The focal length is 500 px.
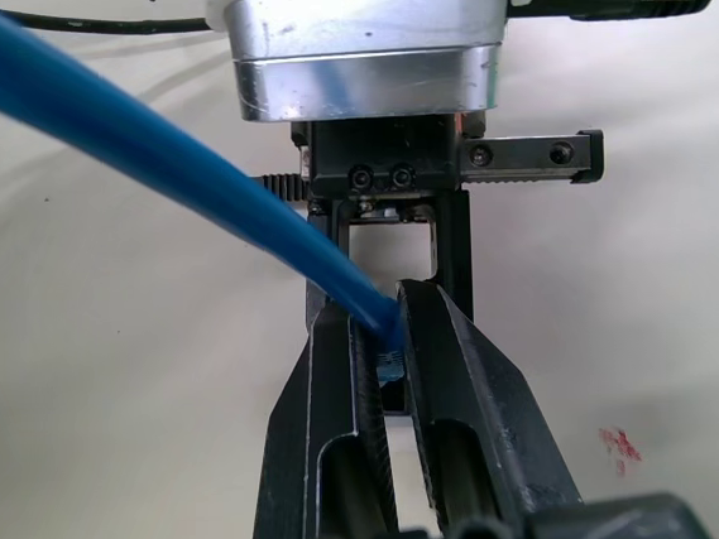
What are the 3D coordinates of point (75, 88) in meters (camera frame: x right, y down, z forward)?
(-0.026, -0.016, 0.044)

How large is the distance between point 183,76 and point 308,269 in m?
0.194

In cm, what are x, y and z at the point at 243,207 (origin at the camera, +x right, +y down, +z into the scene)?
(-1.4, -0.7, 6.0)

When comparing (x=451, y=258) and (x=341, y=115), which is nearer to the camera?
(x=341, y=115)

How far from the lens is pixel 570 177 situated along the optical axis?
0.459ft

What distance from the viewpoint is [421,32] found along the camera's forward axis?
0.077 m

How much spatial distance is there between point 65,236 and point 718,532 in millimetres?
250

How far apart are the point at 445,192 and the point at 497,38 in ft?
0.160

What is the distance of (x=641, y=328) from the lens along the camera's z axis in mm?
169

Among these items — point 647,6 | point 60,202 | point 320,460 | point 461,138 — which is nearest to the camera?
point 320,460

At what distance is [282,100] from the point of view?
83mm

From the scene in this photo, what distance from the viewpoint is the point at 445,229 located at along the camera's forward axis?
0.429 feet

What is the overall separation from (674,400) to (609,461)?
0.100 feet

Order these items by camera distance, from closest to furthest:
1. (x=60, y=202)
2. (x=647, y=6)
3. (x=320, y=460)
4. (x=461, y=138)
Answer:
1. (x=320, y=460)
2. (x=647, y=6)
3. (x=461, y=138)
4. (x=60, y=202)

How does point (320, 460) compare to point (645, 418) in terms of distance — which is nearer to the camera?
point (320, 460)

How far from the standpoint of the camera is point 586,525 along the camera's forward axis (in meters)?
0.047

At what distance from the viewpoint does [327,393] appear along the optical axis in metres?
0.070

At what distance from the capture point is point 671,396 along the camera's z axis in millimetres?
162

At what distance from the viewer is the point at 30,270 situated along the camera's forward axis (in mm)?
196

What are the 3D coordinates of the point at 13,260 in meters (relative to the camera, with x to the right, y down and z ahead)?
(-0.143, -0.004, 0.198)

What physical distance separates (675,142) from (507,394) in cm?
17.4
